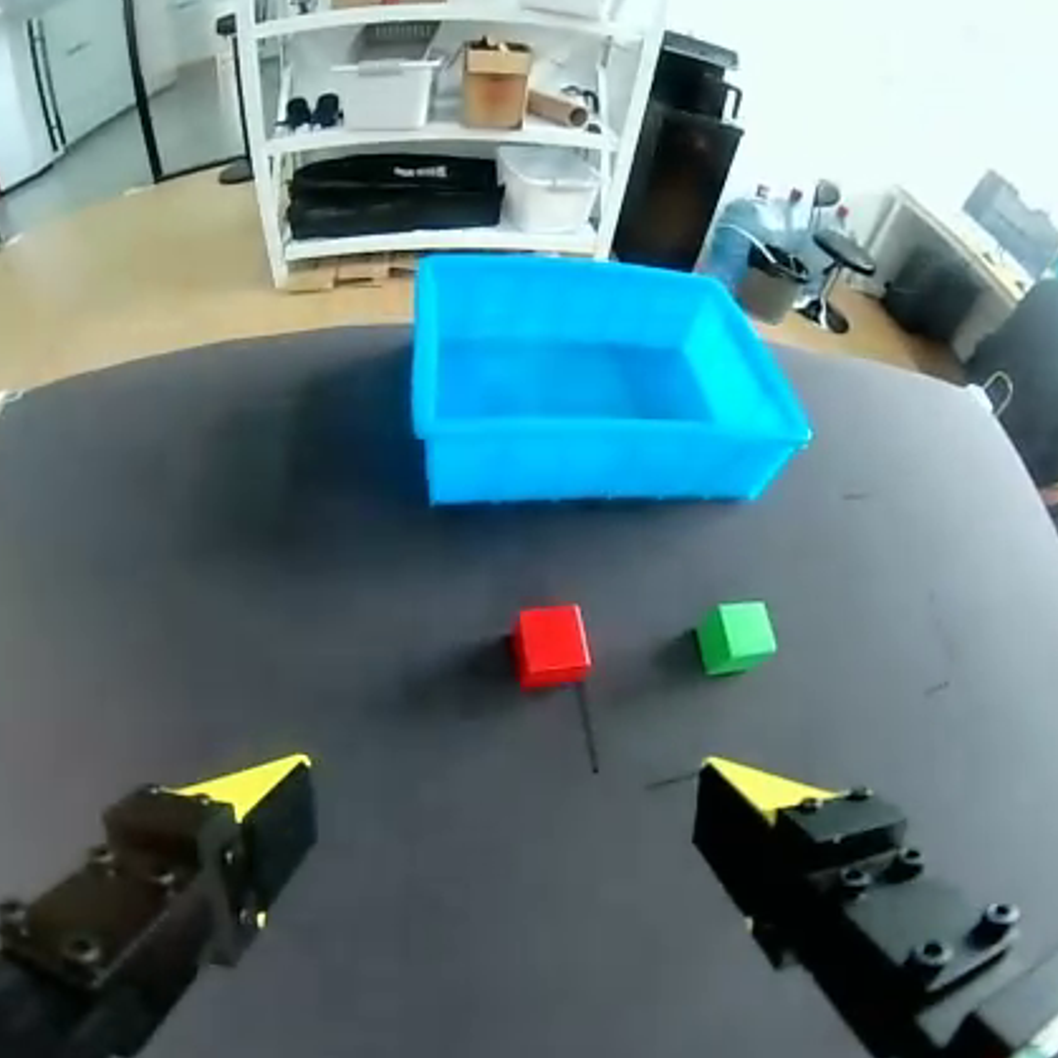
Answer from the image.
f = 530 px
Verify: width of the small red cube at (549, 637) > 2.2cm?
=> yes
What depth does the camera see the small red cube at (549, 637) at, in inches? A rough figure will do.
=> 9in
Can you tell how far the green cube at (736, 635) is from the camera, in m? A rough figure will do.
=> 0.25m
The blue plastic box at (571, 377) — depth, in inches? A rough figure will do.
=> 14in
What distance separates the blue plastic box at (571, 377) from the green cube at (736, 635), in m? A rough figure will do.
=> 0.21m
